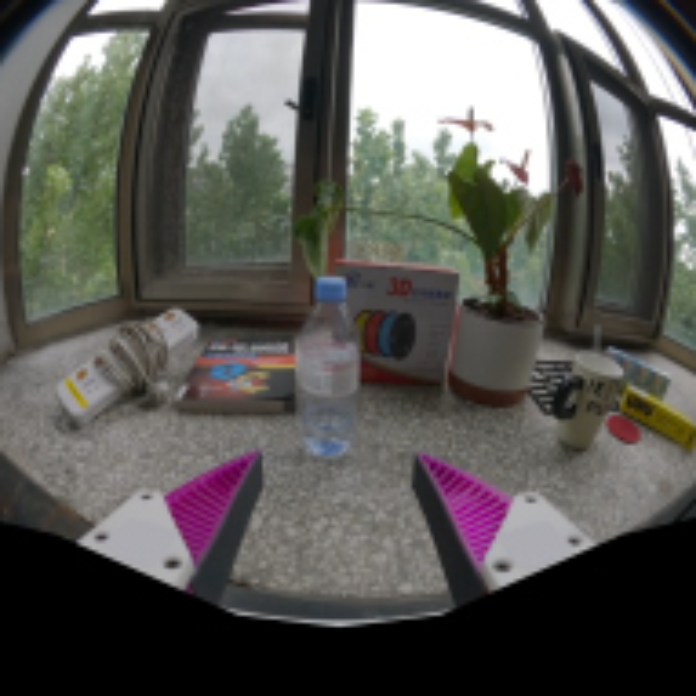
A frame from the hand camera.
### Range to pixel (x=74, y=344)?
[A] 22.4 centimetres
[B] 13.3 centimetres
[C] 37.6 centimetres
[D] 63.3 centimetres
D

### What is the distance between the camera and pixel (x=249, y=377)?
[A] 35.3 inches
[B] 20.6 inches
B

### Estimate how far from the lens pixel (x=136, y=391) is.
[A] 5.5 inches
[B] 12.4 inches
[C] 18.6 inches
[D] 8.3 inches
C

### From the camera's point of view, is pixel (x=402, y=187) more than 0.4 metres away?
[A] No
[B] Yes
B

